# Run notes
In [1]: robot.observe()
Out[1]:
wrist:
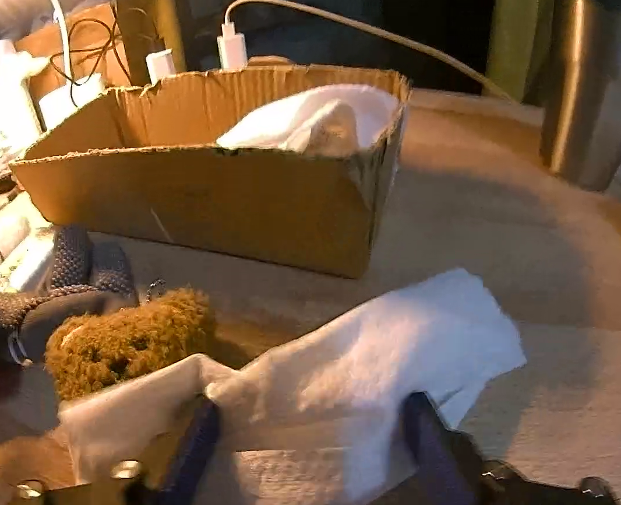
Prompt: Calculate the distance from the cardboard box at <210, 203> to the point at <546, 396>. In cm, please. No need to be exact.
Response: ~17 cm

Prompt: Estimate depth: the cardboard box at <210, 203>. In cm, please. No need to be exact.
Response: ~16 cm

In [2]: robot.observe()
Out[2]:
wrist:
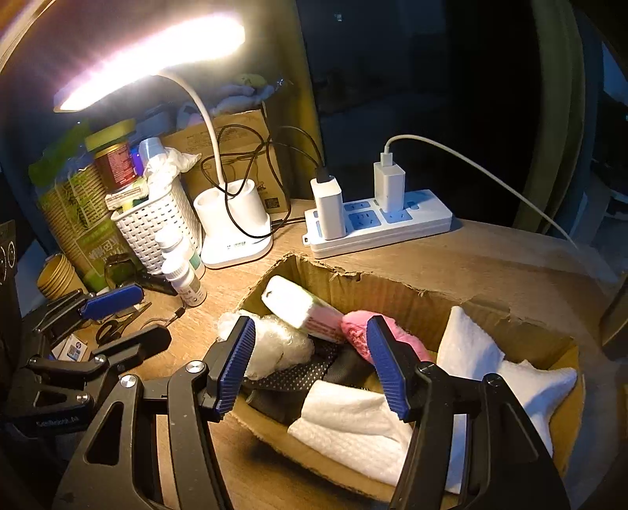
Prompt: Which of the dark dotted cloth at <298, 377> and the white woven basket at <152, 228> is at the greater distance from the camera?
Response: the white woven basket

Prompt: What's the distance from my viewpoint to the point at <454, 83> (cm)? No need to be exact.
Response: ~37 cm

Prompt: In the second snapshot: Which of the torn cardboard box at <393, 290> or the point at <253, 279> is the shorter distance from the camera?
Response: the torn cardboard box at <393, 290>

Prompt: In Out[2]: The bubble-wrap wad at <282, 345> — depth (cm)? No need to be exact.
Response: ~15 cm

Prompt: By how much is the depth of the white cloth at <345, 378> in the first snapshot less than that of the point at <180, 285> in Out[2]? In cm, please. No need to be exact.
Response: 14 cm

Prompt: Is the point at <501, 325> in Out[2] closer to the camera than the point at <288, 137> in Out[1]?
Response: yes

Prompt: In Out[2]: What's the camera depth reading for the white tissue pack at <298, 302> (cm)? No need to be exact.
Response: ~15 cm

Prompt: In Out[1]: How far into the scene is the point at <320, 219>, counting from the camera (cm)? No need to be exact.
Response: ~15 cm

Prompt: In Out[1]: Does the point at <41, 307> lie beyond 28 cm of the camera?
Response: no

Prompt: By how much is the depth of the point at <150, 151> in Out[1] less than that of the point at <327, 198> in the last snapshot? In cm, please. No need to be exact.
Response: 10 cm

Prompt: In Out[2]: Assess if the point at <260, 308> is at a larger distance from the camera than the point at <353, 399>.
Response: yes

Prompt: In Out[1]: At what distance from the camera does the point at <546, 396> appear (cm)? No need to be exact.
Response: ~11 cm

